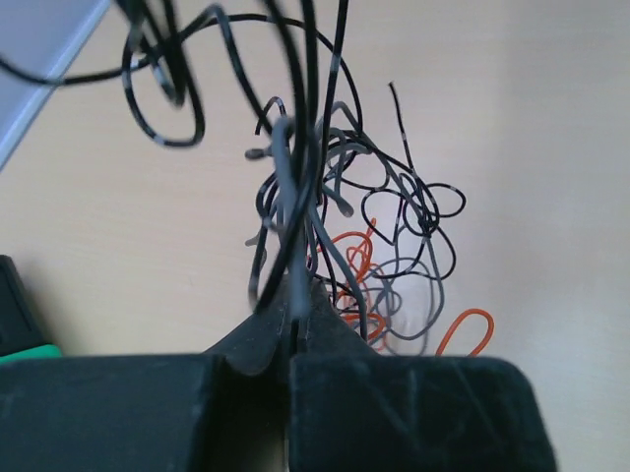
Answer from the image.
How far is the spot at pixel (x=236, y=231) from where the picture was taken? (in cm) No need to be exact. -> 35cm
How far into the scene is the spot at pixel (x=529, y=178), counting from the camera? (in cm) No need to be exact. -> 30cm
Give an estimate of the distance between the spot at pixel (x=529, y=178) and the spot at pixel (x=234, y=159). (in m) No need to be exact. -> 0.27m
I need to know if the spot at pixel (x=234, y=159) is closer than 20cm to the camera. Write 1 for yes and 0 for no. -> 0
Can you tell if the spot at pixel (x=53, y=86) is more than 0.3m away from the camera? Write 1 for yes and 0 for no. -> 1
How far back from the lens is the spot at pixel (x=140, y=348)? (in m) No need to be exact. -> 0.32m
